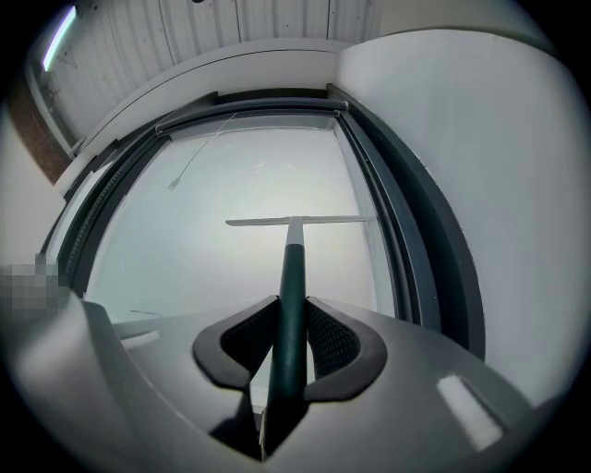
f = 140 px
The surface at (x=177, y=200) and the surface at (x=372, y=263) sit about 434 millimetres from each other.
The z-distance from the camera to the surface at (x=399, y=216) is 155 millimetres.
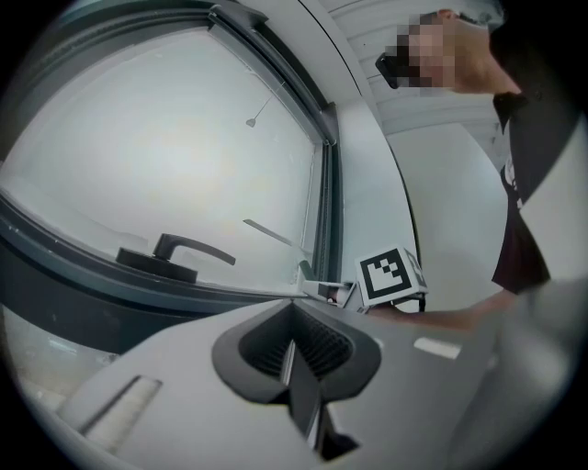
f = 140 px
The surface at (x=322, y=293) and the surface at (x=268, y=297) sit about 124 millimetres from each other.
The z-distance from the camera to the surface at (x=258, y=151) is 349 millimetres.
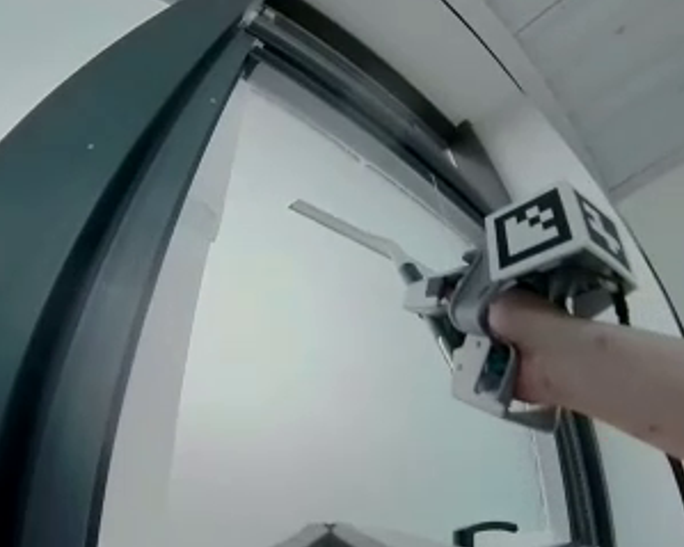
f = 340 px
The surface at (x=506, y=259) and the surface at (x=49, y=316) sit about 257 millimetres from each other.
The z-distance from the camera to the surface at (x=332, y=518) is 251 millimetres.
